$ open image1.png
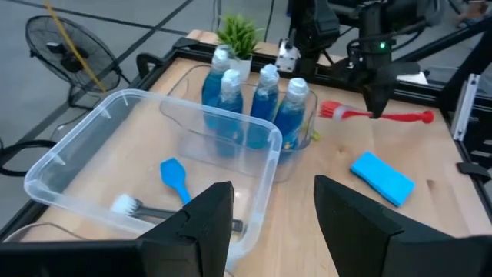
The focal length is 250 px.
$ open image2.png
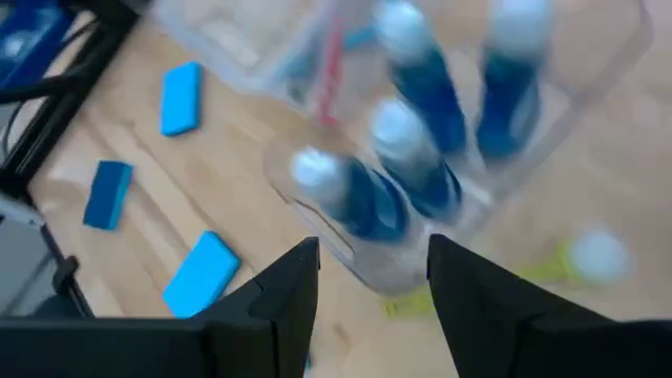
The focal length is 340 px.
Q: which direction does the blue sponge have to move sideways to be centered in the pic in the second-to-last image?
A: left
